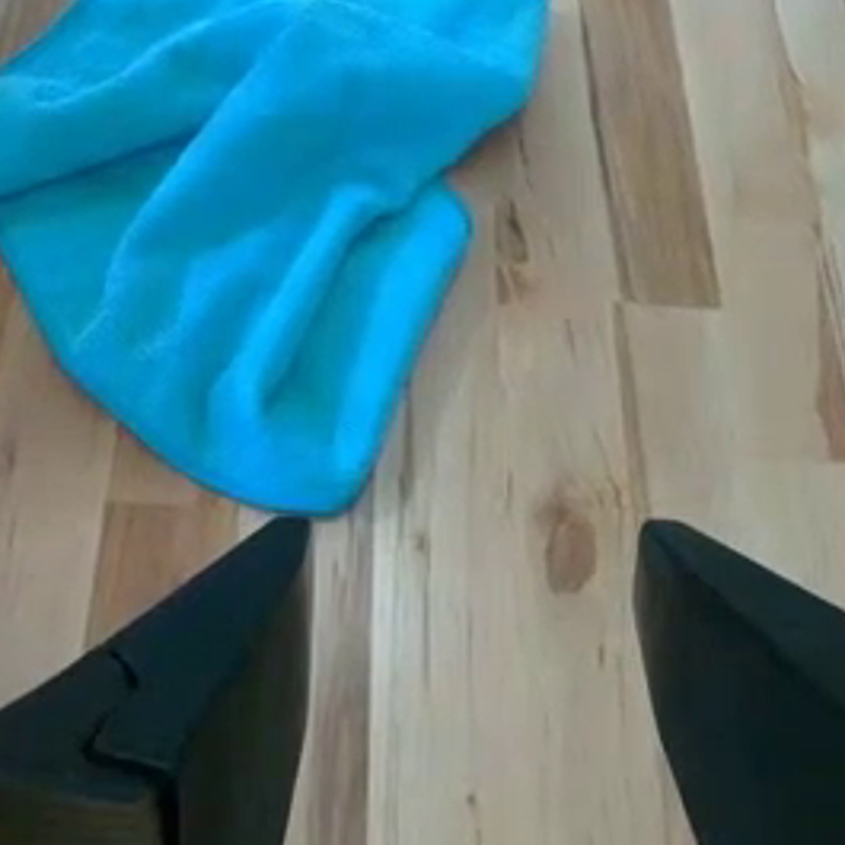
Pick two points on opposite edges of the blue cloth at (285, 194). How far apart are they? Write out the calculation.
True size ≈ 19.6 cm
Edge pixels: (8, 66), (454, 272)
Size in the image = √((454 - 8)² + (272 - 66)²) = 491 px
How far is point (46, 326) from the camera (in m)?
0.36
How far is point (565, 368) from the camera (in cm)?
38.3
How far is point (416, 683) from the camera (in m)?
0.32
